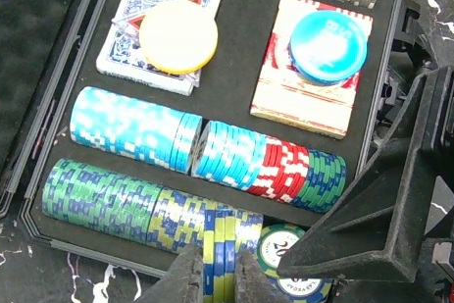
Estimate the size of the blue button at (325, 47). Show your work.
Actual span ~ 5.0 cm
Edges: (289, 47), (367, 47)
Span in the image = 367 - 289 = 78 px
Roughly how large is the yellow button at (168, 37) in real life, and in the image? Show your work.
Actual span ~ 4.9 cm
Edges: (139, 37), (217, 37)
Span in the image = 217 - 139 = 78 px
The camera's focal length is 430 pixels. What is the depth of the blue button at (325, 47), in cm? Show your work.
Depth = focal length * actual span / span in the image = 430 * 5.0 / 78 = 27.6 cm
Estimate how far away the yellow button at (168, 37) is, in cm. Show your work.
Depth = focal length * actual span / span in the image = 430 * 4.9 / 78 = 27.0 cm
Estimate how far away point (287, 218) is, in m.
0.275
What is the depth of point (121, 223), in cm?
25.7
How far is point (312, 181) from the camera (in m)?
0.264
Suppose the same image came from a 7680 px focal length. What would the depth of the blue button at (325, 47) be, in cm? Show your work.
Depth = focal length * actual span / span in the image = 7680 * 5.0 / 78 = 492.3 cm
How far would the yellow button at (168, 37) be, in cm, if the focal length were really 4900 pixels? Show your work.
Depth = focal length * actual span / span in the image = 4900 * 4.9 / 78 = 307.8 cm
